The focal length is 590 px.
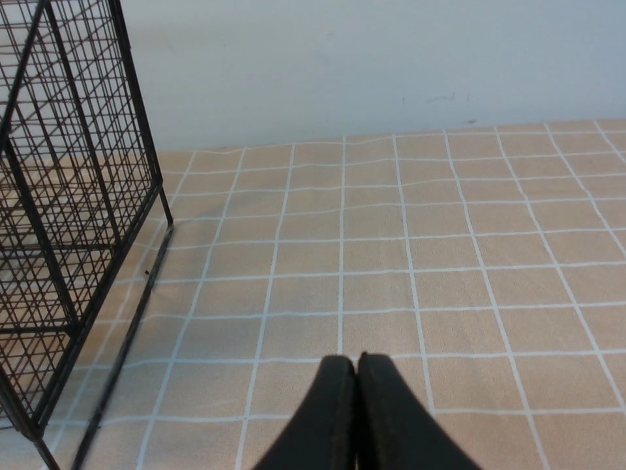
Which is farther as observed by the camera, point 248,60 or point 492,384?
point 248,60

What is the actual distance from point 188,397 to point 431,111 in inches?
15.11

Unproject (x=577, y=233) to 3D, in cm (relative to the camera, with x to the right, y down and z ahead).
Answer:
(19.6, -0.1, 43.2)

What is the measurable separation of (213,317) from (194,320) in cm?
1.2

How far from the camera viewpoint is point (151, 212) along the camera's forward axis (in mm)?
506

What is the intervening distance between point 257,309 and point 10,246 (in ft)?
0.73

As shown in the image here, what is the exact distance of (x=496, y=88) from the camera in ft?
1.89

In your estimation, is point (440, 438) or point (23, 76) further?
point (23, 76)

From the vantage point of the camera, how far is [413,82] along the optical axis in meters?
0.57

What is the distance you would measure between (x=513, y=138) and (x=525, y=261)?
0.20 m

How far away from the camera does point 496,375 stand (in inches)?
12.89

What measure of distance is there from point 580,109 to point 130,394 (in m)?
0.49

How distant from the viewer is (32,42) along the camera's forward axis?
282mm

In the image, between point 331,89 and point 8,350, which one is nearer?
point 8,350

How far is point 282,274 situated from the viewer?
42.3 cm

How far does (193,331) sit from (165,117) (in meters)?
0.29

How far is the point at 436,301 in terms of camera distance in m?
0.38

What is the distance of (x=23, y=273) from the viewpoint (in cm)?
44.0

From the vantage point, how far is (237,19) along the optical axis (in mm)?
543

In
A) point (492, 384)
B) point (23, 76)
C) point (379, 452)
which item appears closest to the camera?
point (379, 452)

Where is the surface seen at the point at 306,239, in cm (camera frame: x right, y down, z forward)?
(-0.5, 0.3, 45.7)

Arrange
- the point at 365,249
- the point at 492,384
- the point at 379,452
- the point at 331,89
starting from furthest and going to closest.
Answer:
the point at 331,89
the point at 365,249
the point at 492,384
the point at 379,452

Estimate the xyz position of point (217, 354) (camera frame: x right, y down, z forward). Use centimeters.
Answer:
(-5.8, 7.3, 36.2)
